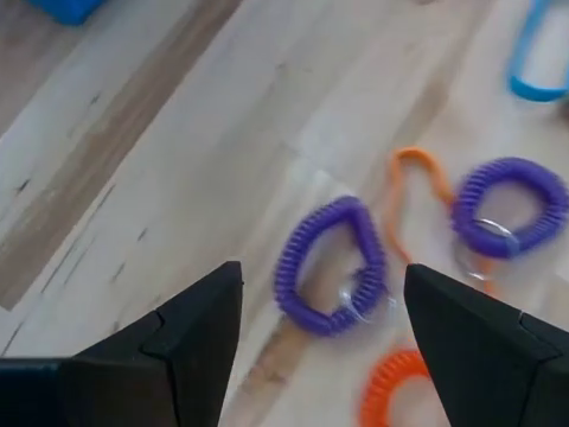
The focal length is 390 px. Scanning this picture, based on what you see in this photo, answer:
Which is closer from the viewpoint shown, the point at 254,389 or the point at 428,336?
the point at 428,336

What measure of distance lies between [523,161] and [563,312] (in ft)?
0.229

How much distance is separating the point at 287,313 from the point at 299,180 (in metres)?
0.054

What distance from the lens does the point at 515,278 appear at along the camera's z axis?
0.168 metres

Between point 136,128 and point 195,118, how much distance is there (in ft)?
0.078

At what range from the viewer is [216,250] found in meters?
0.155

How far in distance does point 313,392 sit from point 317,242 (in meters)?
0.060

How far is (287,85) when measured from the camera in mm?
166

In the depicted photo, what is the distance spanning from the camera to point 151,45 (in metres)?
0.162

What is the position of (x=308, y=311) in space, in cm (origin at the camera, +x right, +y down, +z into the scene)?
(0.9, 3.8, 15.0)

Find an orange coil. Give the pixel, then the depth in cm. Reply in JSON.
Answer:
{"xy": [396, 381], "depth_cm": 15.1}

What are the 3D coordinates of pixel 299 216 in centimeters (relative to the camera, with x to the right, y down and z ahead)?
(0.6, 0.1, 16.0)

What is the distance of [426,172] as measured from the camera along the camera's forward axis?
169mm

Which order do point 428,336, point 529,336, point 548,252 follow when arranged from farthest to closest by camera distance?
point 548,252 → point 428,336 → point 529,336

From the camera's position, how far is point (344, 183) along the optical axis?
0.539 feet

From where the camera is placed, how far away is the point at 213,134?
0.525 ft

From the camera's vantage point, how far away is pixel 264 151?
16.2 centimetres

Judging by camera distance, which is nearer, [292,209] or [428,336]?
[428,336]
